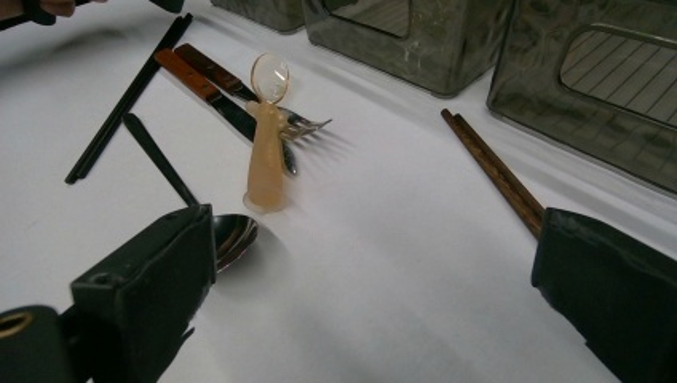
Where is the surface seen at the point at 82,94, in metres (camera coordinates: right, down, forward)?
(-0.217, -0.082, 0.291)

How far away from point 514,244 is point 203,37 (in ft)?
1.084

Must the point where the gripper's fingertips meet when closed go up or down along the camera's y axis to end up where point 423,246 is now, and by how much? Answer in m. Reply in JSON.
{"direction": "down", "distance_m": 0.018}

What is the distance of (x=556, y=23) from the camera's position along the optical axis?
0.509 feet

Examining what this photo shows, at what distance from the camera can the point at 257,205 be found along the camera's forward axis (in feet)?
0.573

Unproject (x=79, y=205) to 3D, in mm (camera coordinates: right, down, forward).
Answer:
(-152, 8, 202)

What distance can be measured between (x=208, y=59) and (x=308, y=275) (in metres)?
0.212

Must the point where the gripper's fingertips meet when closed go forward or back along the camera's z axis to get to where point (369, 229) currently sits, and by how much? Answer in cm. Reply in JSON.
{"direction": "forward", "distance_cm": 5.5}

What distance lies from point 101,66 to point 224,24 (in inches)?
4.82

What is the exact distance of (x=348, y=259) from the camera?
15.8cm

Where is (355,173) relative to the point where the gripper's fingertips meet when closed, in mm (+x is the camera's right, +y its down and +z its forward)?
(1, -17, 81)

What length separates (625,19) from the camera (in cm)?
13.6

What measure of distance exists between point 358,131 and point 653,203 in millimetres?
150

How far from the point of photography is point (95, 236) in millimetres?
184

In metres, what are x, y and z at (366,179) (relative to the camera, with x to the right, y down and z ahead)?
(0.015, -0.007, 0.189)

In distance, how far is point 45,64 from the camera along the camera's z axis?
1.119 ft

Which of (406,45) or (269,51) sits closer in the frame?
(406,45)

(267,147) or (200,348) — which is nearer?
(200,348)

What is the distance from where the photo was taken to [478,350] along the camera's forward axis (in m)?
0.126

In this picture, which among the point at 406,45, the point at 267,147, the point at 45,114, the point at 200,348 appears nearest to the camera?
the point at 200,348

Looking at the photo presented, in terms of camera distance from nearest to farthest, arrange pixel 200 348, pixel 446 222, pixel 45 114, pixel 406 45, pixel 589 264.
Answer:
1. pixel 589 264
2. pixel 200 348
3. pixel 446 222
4. pixel 406 45
5. pixel 45 114

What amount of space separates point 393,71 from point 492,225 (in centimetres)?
13.5

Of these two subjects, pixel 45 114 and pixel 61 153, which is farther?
pixel 45 114

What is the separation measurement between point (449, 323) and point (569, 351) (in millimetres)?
41

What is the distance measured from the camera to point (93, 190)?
0.686 ft

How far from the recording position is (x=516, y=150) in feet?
0.621

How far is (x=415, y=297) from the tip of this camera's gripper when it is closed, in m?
0.053
